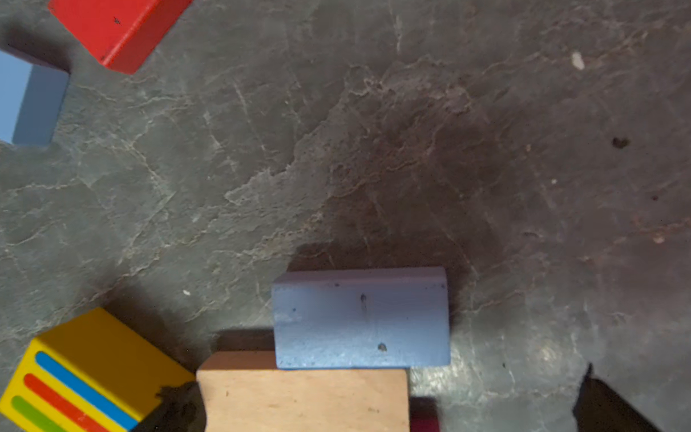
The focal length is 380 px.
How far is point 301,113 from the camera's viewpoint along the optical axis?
0.143 meters

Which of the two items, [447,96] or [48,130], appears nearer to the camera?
[447,96]

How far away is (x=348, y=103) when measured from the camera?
0.457ft

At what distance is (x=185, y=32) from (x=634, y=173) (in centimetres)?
17.0

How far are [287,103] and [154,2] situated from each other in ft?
0.173

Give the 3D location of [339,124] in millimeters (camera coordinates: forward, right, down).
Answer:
(141, -2, -32)

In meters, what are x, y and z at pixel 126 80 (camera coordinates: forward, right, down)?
(0.154, -0.083, -0.049)

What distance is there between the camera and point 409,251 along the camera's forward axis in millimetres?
141

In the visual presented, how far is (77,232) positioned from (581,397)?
0.182 meters

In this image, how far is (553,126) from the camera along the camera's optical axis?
12.7 cm

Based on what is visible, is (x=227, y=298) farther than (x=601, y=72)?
Yes

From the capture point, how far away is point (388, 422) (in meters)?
0.135

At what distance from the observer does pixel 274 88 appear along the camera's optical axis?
0.471ft

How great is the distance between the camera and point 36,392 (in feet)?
0.462

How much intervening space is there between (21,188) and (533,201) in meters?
0.199

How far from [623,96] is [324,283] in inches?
4.70

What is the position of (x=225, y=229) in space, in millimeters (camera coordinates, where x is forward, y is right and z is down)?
(153, -45, 4)

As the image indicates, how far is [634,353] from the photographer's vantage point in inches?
5.12

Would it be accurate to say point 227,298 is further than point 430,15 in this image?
Yes

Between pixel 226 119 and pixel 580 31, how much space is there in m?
0.131

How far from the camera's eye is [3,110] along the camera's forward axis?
0.486ft
